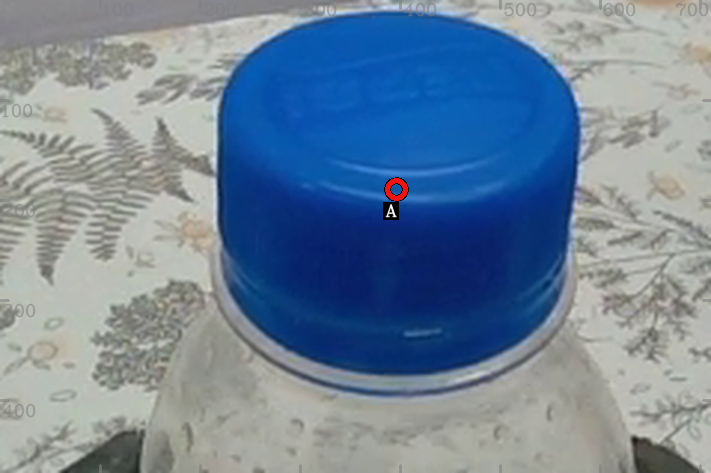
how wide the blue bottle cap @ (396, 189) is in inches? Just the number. 1.1
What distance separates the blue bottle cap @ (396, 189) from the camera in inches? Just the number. 3.5
